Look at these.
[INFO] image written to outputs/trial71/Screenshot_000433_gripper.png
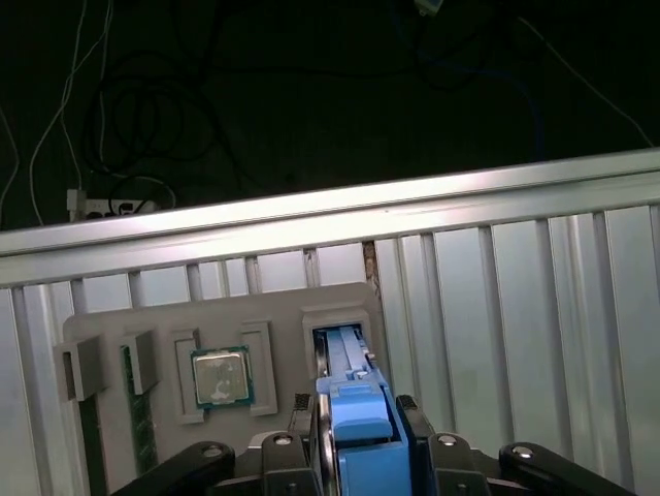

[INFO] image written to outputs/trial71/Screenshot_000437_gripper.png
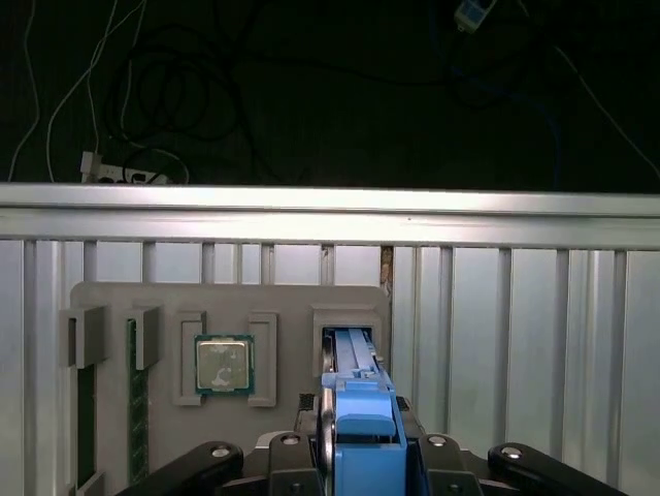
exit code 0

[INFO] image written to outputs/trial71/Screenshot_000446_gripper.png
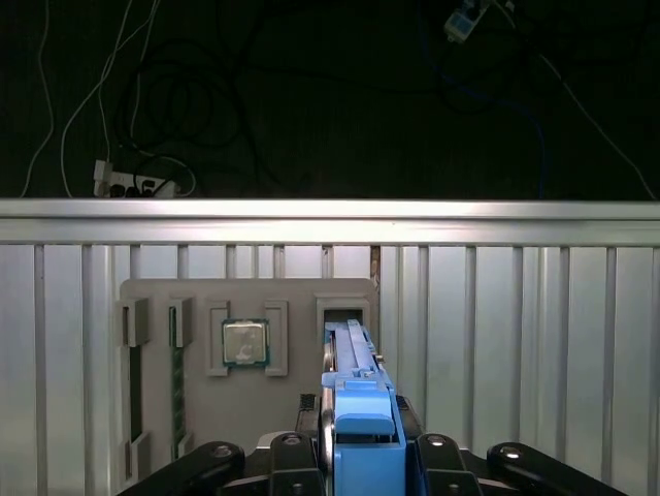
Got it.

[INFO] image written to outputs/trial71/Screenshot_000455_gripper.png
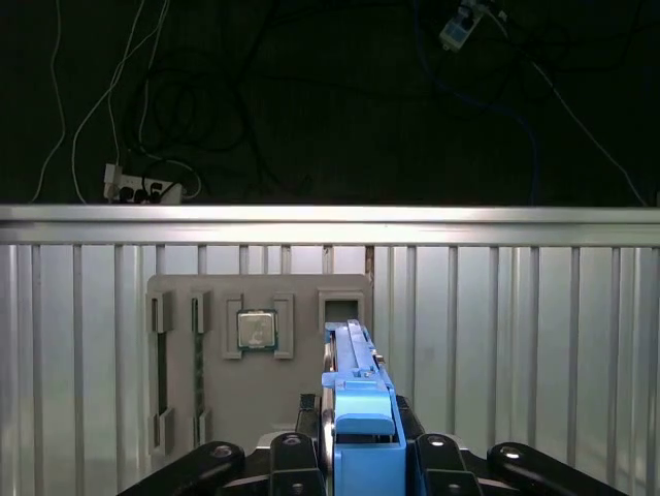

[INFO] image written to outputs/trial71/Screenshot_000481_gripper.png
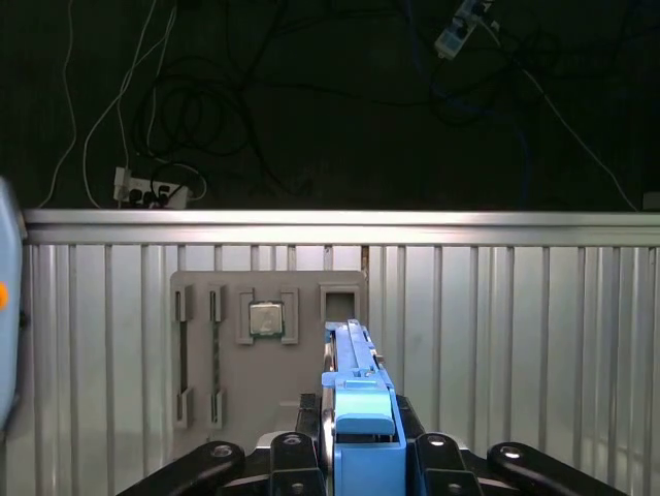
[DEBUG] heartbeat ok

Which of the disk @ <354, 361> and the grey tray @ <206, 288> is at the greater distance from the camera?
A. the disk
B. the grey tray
B
